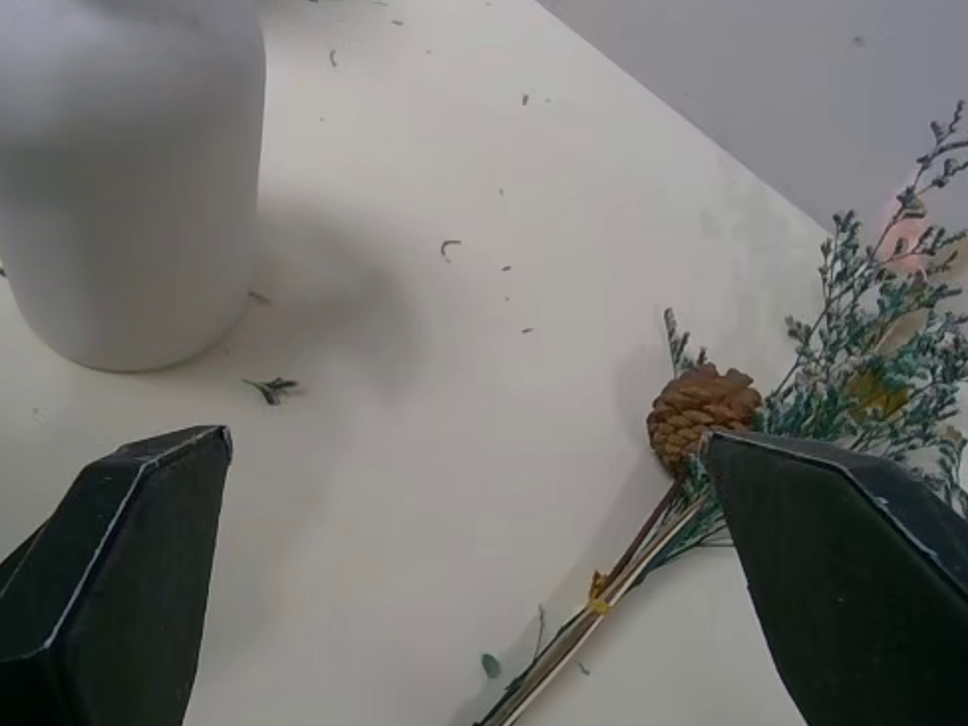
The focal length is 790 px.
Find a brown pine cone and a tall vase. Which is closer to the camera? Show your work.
Brown pine cone: at (698, 400), depth: about 28.6 cm
Tall vase: at (98, 42), depth: about 17.0 cm
Depths: 17.0 < 28.6
Closer: tall vase
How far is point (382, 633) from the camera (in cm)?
23.7
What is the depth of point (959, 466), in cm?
32.6
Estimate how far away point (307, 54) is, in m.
0.371
